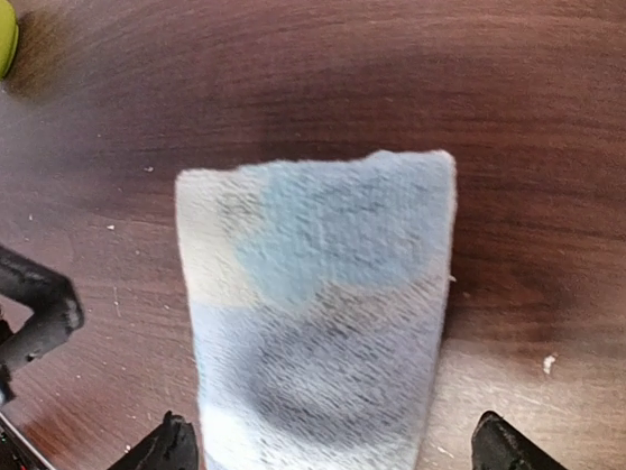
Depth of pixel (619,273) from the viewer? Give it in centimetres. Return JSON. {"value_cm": 10.0}
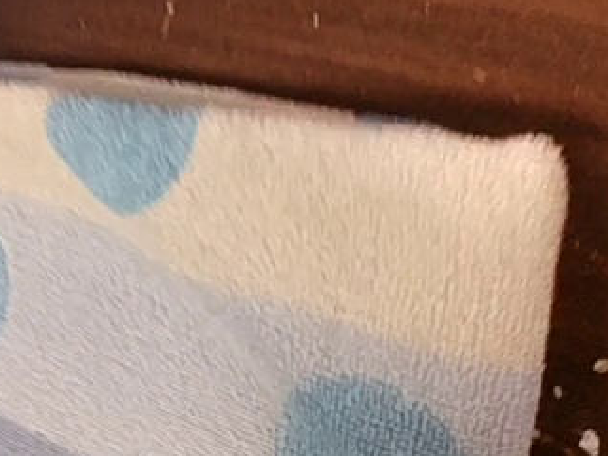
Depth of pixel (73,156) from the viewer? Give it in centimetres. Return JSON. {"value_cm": 15.0}
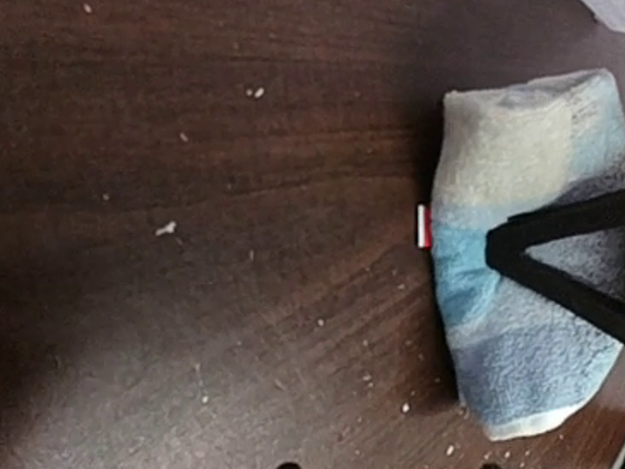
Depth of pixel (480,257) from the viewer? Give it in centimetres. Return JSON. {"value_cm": 20.9}
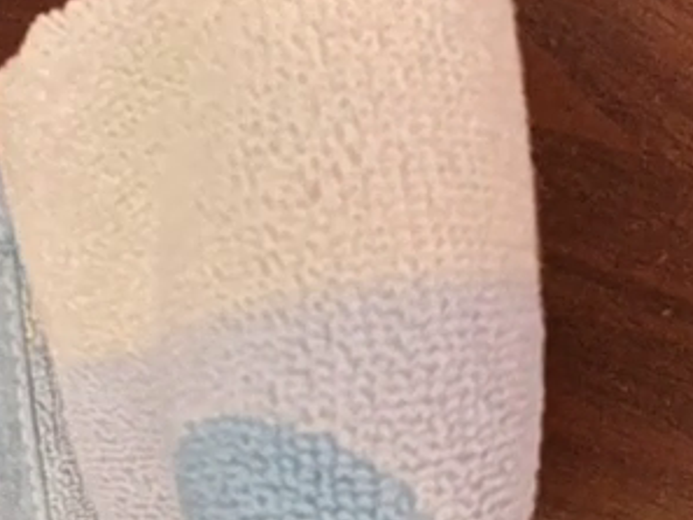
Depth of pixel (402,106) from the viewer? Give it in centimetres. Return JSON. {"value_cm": 6.5}
